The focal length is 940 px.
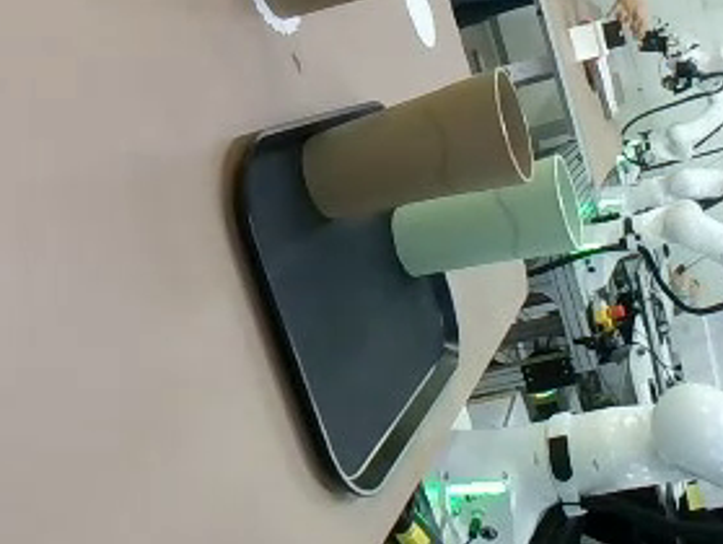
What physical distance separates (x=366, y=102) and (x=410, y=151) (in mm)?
199

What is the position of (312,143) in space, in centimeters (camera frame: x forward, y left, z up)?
(69.7, 3.8, 9.5)

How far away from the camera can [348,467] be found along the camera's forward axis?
0.65 m

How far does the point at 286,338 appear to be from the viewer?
59.8 centimetres

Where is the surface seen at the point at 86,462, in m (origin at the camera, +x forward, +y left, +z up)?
(0.415, 0.128, -0.086)

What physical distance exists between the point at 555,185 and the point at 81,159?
426mm

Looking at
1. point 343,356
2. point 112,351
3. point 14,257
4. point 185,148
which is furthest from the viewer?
point 343,356

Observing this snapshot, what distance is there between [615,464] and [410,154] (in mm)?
624

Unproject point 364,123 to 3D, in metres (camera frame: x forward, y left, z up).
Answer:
(0.677, 0.000, 0.108)

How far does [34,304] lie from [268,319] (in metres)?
0.22

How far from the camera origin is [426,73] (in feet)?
3.44

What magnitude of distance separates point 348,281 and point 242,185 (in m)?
0.16

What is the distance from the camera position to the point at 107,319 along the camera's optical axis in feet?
1.50

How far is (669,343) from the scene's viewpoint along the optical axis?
279.8 cm

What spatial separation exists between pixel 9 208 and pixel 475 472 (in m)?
0.86

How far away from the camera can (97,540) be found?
408 millimetres

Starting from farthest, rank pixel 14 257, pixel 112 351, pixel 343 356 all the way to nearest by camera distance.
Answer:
1. pixel 343 356
2. pixel 112 351
3. pixel 14 257

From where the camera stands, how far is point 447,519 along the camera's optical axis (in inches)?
44.81

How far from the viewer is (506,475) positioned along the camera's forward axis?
1.14 m

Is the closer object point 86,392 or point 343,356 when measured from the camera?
point 86,392

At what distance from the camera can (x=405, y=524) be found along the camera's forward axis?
99.2 cm

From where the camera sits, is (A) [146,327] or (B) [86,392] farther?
(A) [146,327]

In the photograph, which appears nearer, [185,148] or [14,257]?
[14,257]
